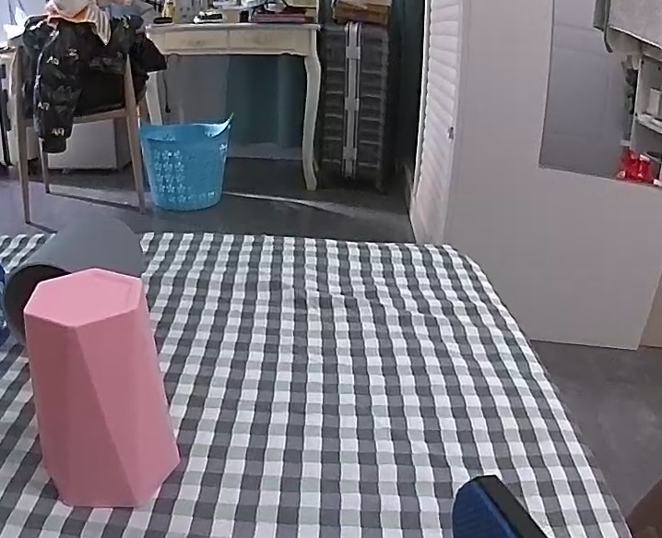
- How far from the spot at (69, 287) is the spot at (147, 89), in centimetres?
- 230.3 centimetres
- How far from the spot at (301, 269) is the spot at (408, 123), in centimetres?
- 205.6 centimetres
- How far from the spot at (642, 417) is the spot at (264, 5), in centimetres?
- 204.1 centimetres
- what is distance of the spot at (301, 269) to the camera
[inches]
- 18.3 inches
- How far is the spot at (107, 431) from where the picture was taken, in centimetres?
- 21.3 centimetres
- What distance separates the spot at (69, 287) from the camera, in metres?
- 0.222 metres
